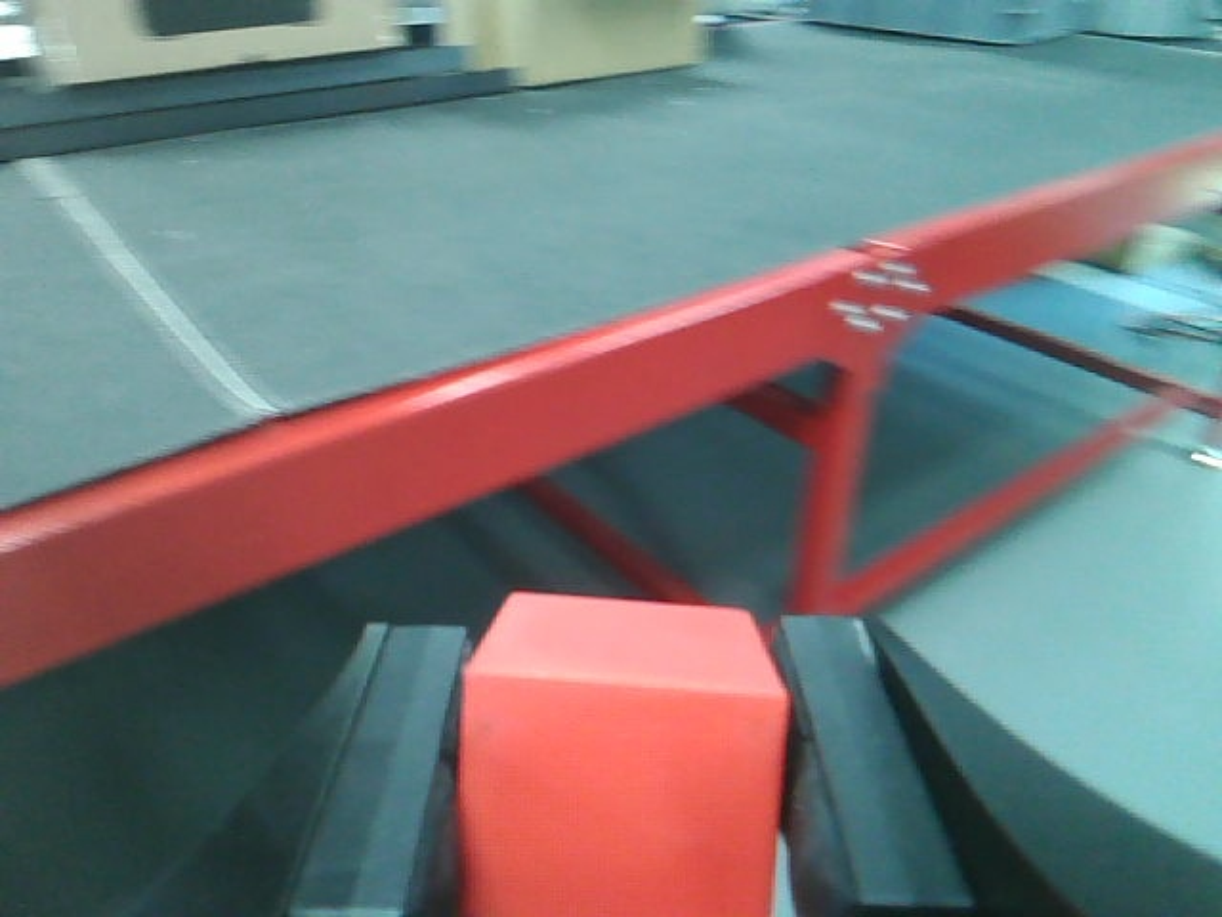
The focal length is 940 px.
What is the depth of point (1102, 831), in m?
0.073
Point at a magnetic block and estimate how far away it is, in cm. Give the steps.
Location: (621, 784)
Opposite edges: (459, 753), (784, 765)
Apparent size = sqrt((784 - 459)^2 + (765 - 753)^2) = 325 px
Actual size ≈ 3.4 cm
Distance = focal length * actual size / apparent size = 940 * 3.4 / 325 = 9.8 cm
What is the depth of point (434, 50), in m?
1.591
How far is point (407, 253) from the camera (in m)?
0.952
